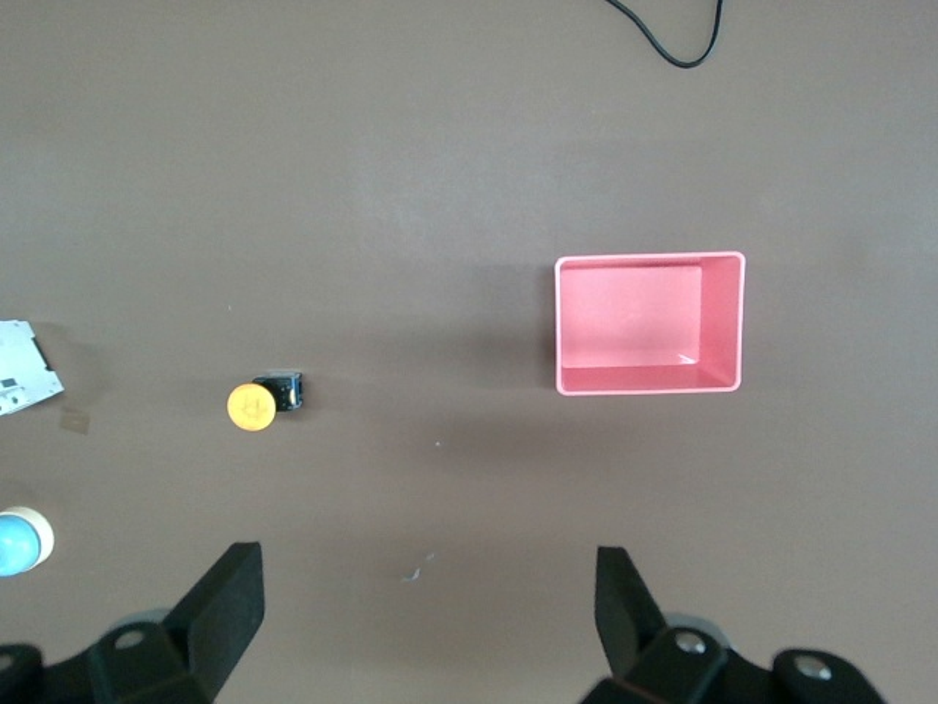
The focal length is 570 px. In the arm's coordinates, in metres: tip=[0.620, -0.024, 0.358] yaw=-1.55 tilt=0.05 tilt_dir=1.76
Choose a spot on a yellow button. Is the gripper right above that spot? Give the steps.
Yellow button: at (252, 407)
Spot straight below the gripper: (477, 370)
Error right in the picture: about -0.177 m
Error up in the picture: about -0.017 m
Picture right, in the arm's axes = (cos(yaw), sin(yaw)) = (cos(-1.55), sin(-1.55)) = (0.021, -1.000)
Picture up, in the arm's axes = (-sin(yaw), cos(yaw)) = (1.000, 0.021)
Move = error right * picture right + error up * picture up = -0.177 * (0.021, -1.000) + (-0.017) * (1.000, 0.021) = (-0.021, 0.177) m
New position = tip + move = (0.620, -0.024) + (-0.021, 0.177) = (0.599, 0.153) m
Length of the move = sqrt((-0.021)^2 + 0.177^2) = 0.178 m
Lined up (within 0.02 m)? 0.178 >= 0.02, so no
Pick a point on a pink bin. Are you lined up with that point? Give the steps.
Pink bin: at (650, 323)
Spot straight below the gripper: (477, 370)
Error right in the picture: about 0.155 m
Error up in the picture: about 0.043 m
Picture right, in the arm's axes = (cos(yaw), sin(yaw)) = (cos(-1.55), sin(-1.55)) = (0.021, -1.000)
Picture up, in the arm's axes = (-sin(yaw), cos(yaw)) = (1.000, 0.021)
Move = error right * picture right + error up * picture up = 0.155 * (0.021, -1.000) + 0.043 * (1.000, 0.021) = (0.046, -0.154) m
New position = tip + move = (0.620, -0.024) + (0.046, -0.154) = (0.666, -0.178) m
Length of the move = sqrt(0.046^2 + (-0.154)^2) = 0.161 m
Lined up (within 0.02 m)? 0.161 >= 0.02, so no
